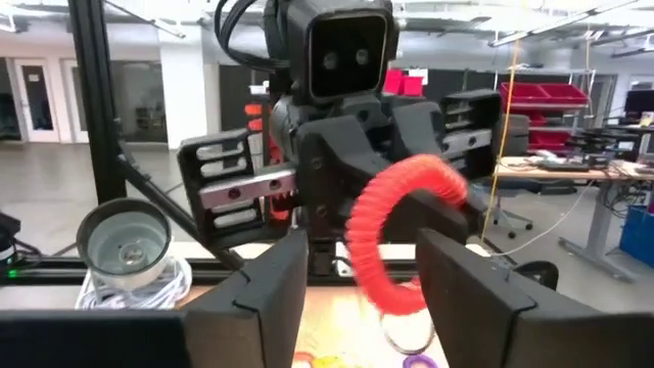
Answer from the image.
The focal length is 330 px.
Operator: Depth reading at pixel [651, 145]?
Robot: 4.32 metres.
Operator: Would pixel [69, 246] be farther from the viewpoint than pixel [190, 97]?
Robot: No.
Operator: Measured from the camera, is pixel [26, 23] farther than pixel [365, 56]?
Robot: Yes.
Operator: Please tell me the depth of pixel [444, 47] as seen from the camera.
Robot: 4.86 metres.
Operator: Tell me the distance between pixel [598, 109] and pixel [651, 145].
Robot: 0.85 metres.
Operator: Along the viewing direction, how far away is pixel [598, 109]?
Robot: 4.88 metres.
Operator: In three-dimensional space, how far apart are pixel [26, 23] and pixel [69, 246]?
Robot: 3.96 metres.
